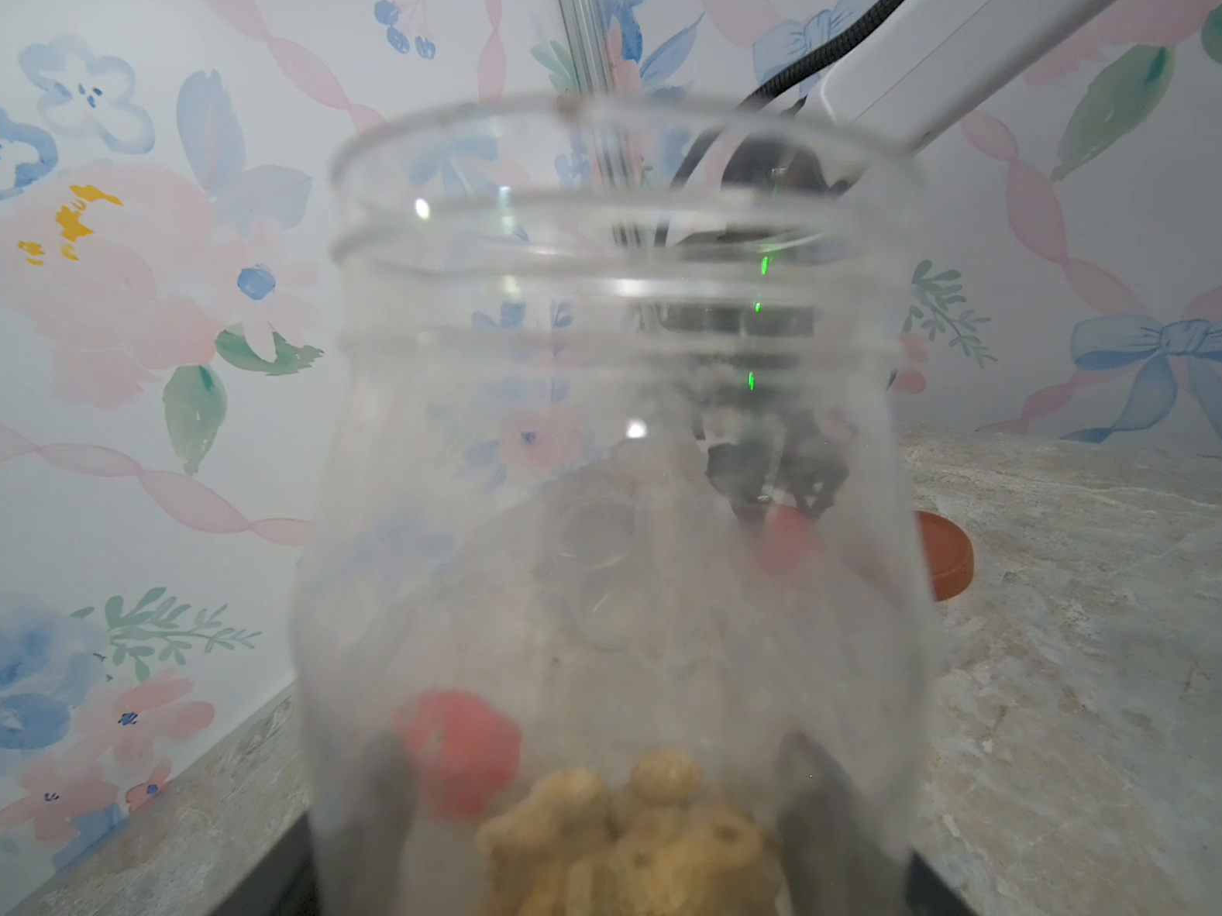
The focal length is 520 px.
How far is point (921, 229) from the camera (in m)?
0.527
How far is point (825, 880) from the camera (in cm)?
8.1
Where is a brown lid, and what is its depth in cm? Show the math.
Pixel: (944, 539)
Endpoints: (940, 516), (958, 593)
Size in pixels = √((958 - 940)² + (593 - 516)²) = 79 px
Actual size ≈ 6.1 cm
Distance = focal length · actual size / size in pixels = 520 · 6.1 / 79 = 40.2 cm
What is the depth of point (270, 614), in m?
0.524
